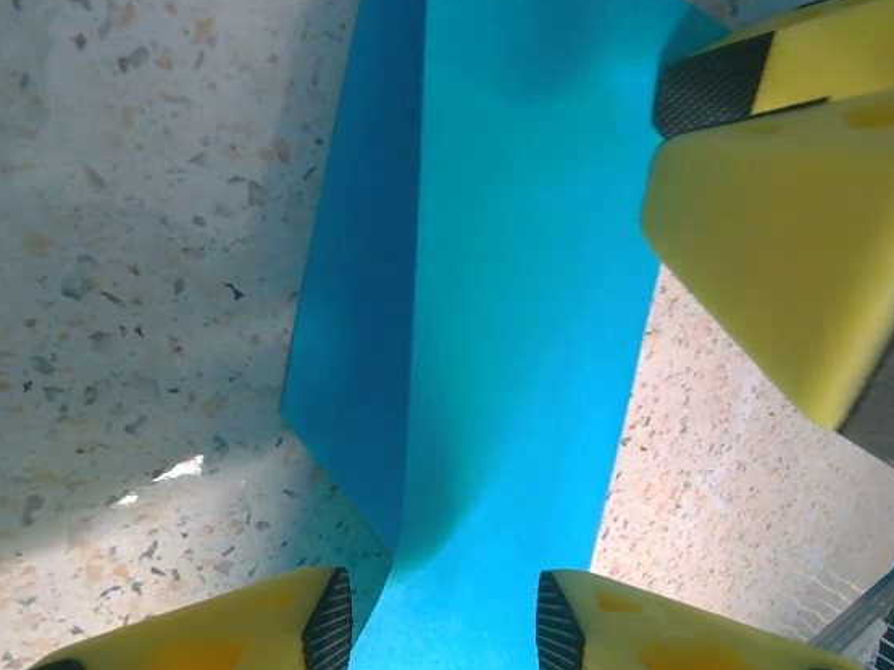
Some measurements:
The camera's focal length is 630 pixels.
1. What is the full left/right, up/down, forward/back move of the jaws toward the flat paper near (525, 302) in millimeters?
17 mm to the right, then 24 mm up, then 57 mm forward
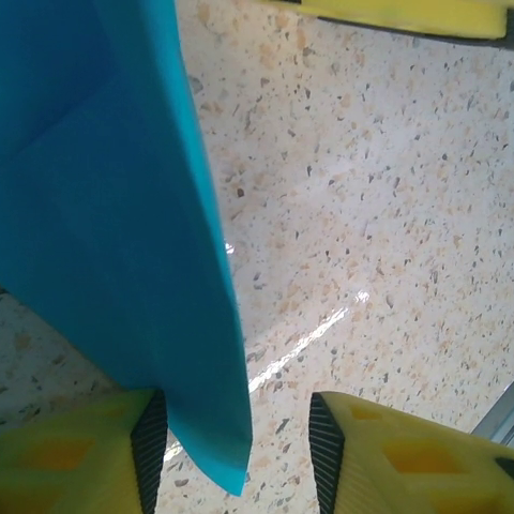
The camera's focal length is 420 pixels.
2. What is the full left/right, up/down, forward/back move of the jaws toward the plane near (105, 237) in millimeters?
26 mm to the left, then 40 mm up, then 5 mm forward
